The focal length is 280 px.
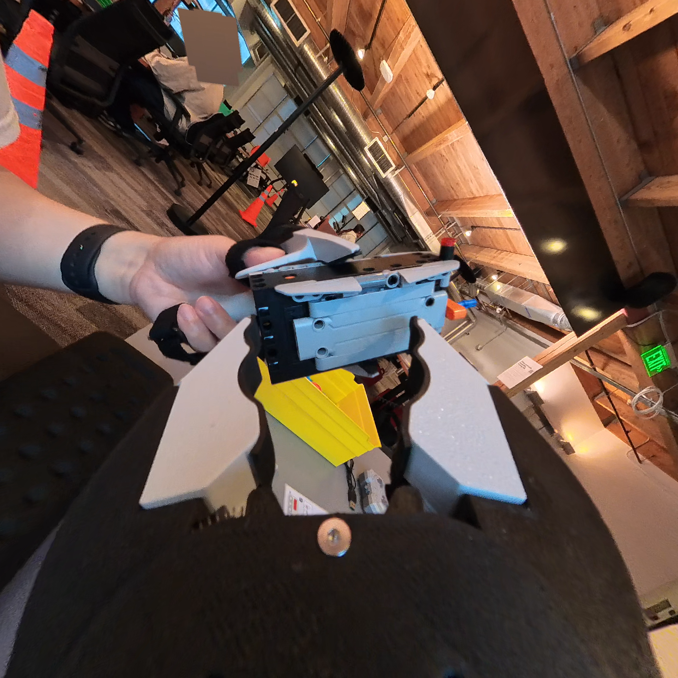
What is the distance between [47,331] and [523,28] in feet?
11.283

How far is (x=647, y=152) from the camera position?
2.400 m

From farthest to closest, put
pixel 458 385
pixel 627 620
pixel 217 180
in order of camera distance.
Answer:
1. pixel 217 180
2. pixel 458 385
3. pixel 627 620

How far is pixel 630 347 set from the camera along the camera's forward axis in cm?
336.5

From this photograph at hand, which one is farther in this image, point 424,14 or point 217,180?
point 217,180

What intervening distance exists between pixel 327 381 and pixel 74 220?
0.549 m

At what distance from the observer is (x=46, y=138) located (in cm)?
175.7

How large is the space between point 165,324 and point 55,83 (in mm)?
2279

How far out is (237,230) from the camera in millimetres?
4004

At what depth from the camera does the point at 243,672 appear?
0.037m

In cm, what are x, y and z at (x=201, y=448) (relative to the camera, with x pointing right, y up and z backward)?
(-3.4, -2.7, -7.0)

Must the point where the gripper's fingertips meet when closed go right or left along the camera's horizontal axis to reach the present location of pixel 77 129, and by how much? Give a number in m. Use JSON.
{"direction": "left", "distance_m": 1.975}

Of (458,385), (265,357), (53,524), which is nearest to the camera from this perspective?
(458,385)

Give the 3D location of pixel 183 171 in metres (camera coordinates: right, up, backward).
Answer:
(-2.026, 2.187, -3.705)

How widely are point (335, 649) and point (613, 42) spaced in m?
3.244

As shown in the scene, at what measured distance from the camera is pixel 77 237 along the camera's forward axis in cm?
20.8

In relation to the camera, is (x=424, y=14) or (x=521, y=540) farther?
(x=424, y=14)

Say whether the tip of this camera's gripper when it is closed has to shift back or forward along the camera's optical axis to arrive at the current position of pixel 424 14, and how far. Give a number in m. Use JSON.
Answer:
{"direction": "forward", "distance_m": 1.882}

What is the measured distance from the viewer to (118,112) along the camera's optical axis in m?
2.642

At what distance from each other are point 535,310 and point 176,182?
16.709 feet

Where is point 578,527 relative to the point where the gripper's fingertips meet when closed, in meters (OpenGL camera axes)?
(0.048, -0.049, 0.098)

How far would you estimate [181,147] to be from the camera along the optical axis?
9.201 ft

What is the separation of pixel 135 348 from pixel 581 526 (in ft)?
1.304

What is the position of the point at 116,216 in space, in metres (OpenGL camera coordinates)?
(-1.430, 0.790, -1.830)

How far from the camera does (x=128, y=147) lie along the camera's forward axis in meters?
2.712

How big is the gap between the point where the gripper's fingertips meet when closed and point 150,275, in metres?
0.154
